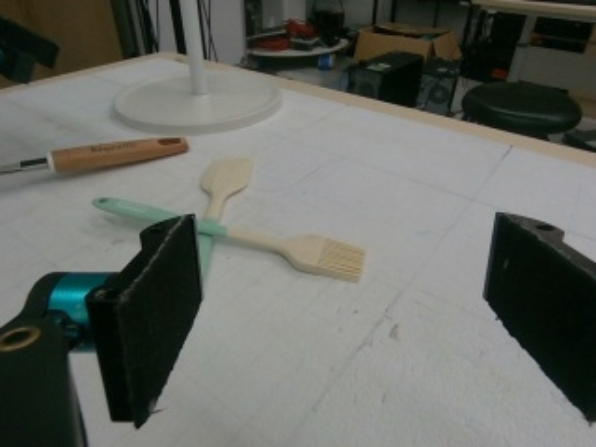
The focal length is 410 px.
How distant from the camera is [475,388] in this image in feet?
0.645

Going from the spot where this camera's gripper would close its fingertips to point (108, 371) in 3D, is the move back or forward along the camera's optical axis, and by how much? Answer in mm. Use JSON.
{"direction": "back", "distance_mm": 43}

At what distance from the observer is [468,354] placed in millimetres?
212

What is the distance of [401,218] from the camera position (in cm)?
31.2

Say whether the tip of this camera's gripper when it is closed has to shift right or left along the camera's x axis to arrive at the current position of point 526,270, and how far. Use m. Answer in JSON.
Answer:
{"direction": "right", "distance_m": 0.040}

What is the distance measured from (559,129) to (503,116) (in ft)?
0.473

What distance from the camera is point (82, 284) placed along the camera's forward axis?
0.260 ft

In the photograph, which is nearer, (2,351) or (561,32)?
(2,351)

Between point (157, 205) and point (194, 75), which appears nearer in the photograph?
point (157, 205)

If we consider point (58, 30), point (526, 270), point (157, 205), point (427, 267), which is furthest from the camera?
point (58, 30)

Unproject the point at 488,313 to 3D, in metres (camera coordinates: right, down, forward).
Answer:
(0.112, 0.053, 0.235)

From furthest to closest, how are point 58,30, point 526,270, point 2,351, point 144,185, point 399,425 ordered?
1. point 58,30
2. point 144,185
3. point 399,425
4. point 526,270
5. point 2,351

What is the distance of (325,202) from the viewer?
0.331 m

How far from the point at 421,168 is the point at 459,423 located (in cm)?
24.6

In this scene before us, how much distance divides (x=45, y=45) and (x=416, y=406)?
0.383m

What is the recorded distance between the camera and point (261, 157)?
39.5 cm

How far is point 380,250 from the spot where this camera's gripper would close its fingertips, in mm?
176

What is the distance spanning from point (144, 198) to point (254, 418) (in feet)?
0.708

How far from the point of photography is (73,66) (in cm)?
177.9

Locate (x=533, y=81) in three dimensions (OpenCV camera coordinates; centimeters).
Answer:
(101.8, -61.6, 172.4)

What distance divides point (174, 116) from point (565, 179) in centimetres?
39.9

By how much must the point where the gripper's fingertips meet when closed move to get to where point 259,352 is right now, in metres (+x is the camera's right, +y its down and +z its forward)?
(-0.030, 0.062, 0.101)

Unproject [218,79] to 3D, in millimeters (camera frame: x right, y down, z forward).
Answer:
(-110, -201, 564)

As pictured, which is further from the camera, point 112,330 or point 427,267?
point 427,267

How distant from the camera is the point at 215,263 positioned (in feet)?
0.885

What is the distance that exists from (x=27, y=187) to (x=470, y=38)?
122.87 inches

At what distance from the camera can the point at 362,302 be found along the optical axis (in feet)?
0.794
